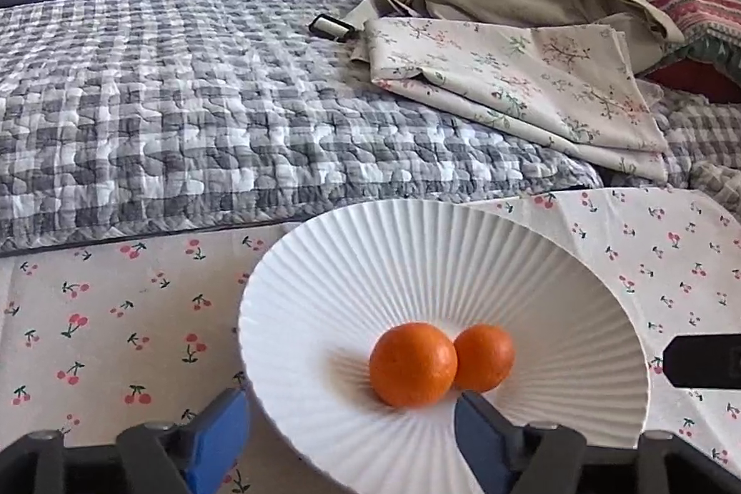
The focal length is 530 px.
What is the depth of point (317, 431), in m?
0.21
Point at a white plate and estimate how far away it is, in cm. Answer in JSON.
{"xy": [360, 269], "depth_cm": 30.8}
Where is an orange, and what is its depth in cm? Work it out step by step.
Position in the image: (412, 357)
Opposite edges: (369, 365), (457, 365)
Span in pixels = 457 - 369 = 88 px
True span ≈ 4.3 cm
Distance from the camera = focal length · true span / span in pixels = 530 · 4.3 / 88 = 25.9 cm
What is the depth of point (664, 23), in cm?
50.3
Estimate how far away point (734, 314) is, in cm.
34.1
